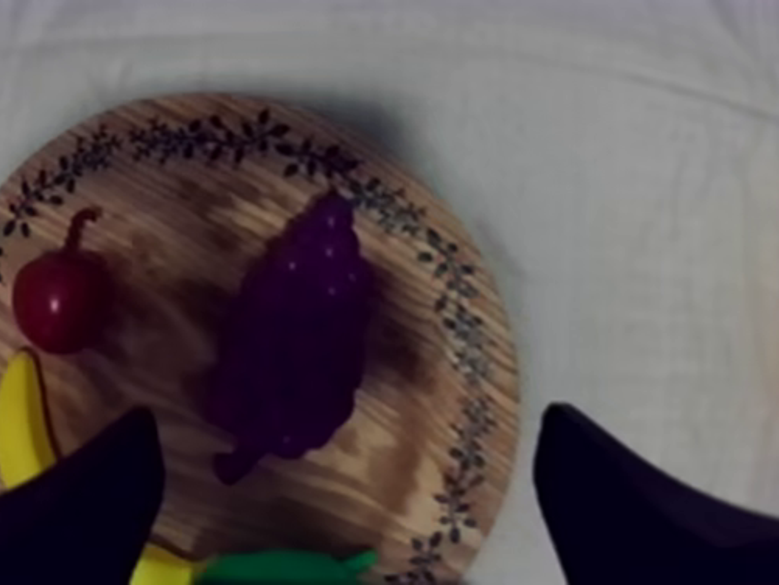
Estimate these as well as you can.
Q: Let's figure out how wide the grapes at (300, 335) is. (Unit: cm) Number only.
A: 6.2
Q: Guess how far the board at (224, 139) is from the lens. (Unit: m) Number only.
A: 0.266
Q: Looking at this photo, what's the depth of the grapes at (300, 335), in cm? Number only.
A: 23.9
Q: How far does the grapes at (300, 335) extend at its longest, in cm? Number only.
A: 12.7
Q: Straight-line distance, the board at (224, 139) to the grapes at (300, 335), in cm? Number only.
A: 10.0
